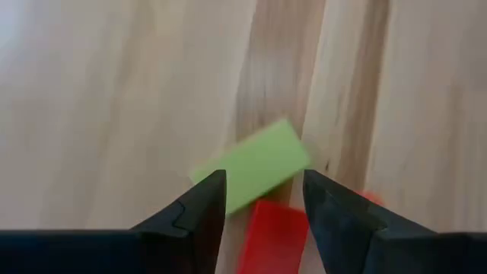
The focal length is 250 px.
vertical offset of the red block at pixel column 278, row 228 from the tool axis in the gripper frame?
down: 30 millimetres
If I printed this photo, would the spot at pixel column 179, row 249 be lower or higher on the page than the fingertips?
lower
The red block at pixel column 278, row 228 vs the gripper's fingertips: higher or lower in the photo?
lower
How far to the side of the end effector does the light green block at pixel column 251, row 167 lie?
left: 7 millimetres
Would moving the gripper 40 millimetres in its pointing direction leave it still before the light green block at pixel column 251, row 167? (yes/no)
no
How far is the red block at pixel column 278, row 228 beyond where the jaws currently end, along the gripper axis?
approx. 6 millimetres
